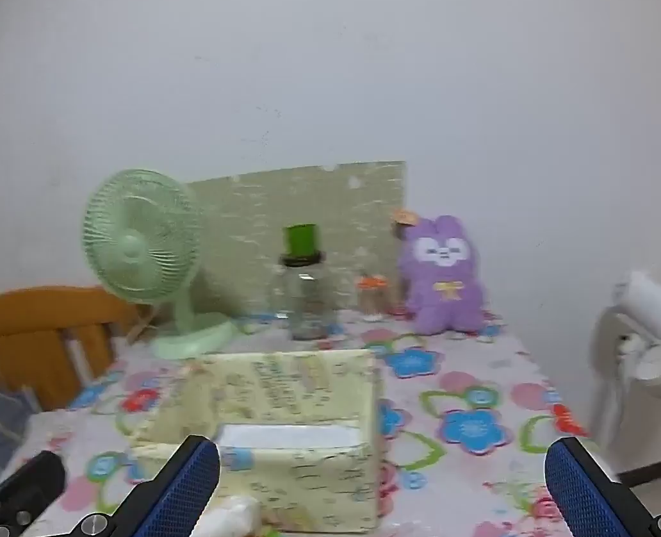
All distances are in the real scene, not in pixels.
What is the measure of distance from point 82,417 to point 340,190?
1.922 feet

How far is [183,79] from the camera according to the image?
2.266 feet

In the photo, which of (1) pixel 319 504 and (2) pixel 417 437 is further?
(2) pixel 417 437

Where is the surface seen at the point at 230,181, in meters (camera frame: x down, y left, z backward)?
(-0.172, 0.196, -0.743)

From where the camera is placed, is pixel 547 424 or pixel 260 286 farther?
pixel 260 286

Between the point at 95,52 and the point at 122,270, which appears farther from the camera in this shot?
the point at 95,52

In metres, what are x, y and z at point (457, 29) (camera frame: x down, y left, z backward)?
(-0.467, -0.220, -0.628)

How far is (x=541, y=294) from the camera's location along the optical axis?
0.747 m

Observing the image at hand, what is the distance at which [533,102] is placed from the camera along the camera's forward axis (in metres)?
0.652

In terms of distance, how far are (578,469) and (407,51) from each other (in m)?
0.741

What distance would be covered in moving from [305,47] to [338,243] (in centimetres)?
39.2

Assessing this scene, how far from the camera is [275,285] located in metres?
0.790

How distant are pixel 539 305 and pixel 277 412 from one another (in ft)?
2.019

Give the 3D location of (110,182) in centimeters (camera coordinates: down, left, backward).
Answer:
(-14.1, 33.7, -52.8)

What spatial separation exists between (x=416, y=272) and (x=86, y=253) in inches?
21.89

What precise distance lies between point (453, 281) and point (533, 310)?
0.885 ft

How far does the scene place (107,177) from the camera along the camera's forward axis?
749 millimetres

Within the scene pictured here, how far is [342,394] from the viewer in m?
0.399

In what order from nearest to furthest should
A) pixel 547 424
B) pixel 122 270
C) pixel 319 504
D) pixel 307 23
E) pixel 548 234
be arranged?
pixel 319 504, pixel 547 424, pixel 122 270, pixel 307 23, pixel 548 234

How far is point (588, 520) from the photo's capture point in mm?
64

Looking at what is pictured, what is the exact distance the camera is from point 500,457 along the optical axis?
33.1 centimetres

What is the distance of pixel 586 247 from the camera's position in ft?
2.337

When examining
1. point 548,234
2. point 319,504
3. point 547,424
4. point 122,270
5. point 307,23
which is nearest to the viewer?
point 319,504
